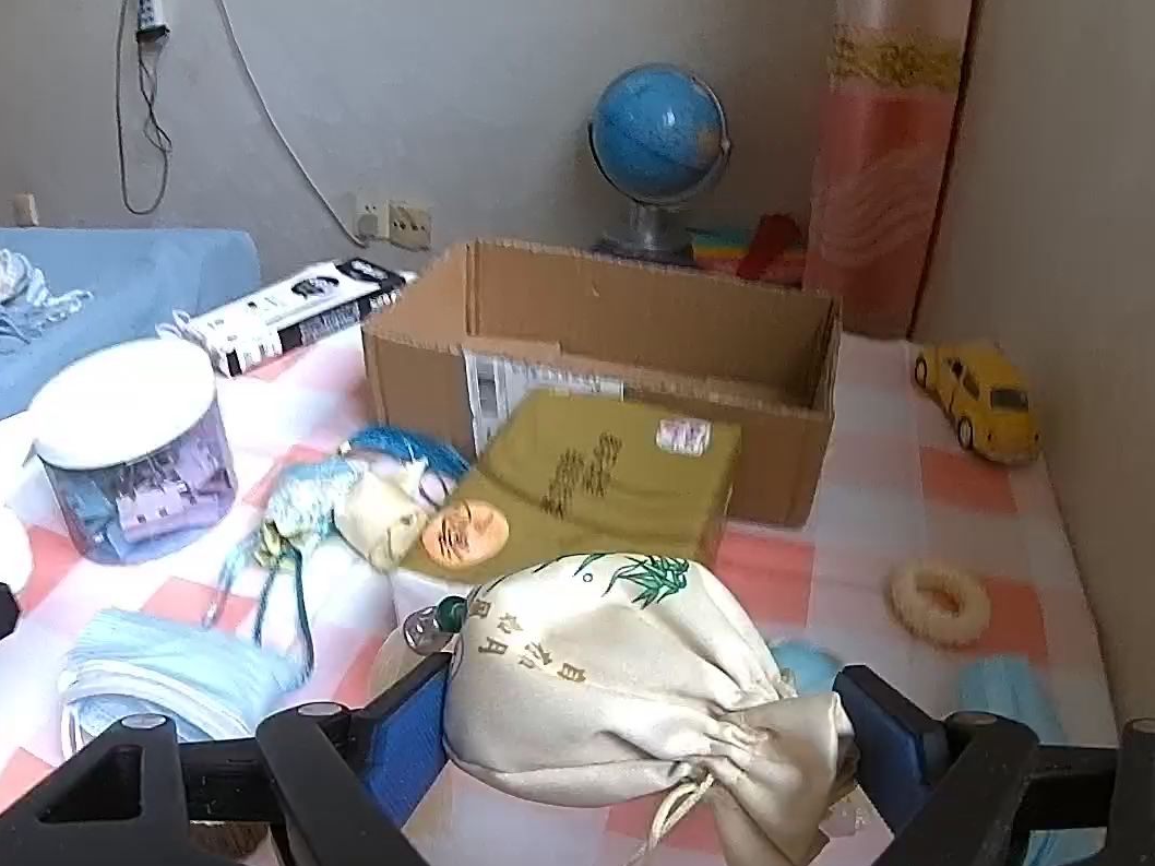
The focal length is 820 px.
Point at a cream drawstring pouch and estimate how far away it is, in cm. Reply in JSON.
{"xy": [603, 680], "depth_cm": 12.5}
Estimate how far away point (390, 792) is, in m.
0.102
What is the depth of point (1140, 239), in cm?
35.1
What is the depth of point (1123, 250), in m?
0.371
